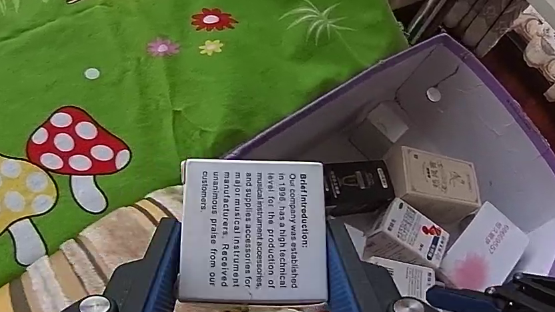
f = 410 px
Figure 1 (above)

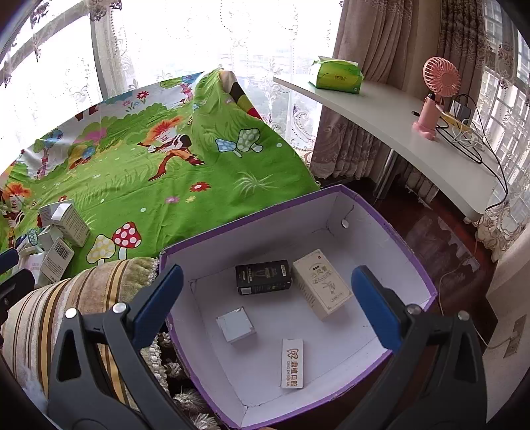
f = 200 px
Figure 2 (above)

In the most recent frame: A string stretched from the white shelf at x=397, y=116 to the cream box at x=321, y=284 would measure 0.42 m.
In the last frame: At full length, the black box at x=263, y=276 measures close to 0.08 m.
